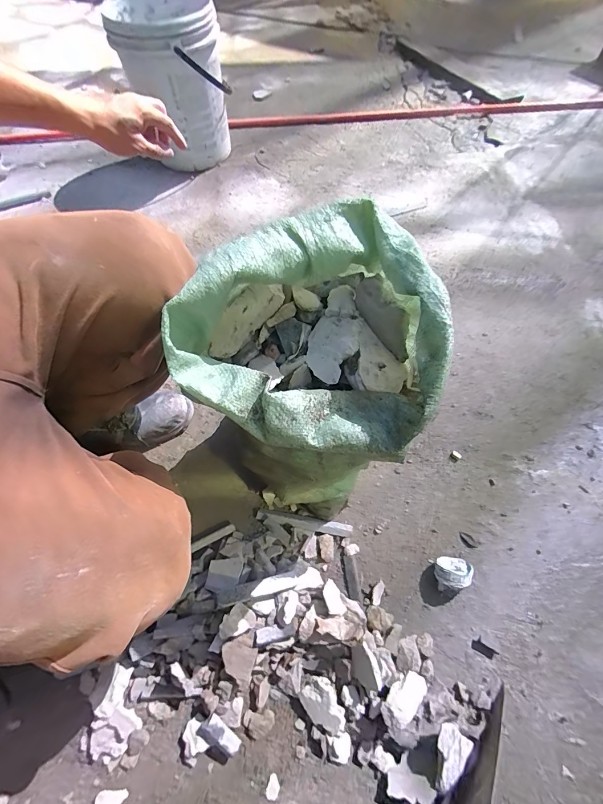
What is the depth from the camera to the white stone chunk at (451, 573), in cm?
51.6
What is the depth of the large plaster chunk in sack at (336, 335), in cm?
37.6
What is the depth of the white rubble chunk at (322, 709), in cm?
44.4
